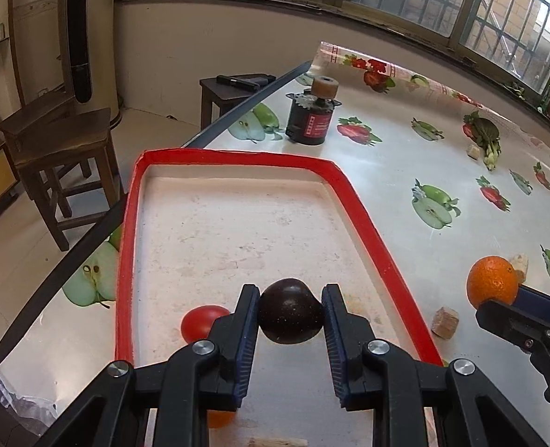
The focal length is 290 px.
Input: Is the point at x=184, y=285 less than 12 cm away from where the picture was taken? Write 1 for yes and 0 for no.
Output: 0
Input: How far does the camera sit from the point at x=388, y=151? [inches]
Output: roughly 16.3 in
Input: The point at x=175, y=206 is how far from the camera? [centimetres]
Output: roughly 24.7 cm
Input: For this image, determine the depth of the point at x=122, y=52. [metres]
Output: roughly 1.518 m
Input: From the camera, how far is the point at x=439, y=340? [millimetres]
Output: roughly 210 mm
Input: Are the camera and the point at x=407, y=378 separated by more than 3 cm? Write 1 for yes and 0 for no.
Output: 1
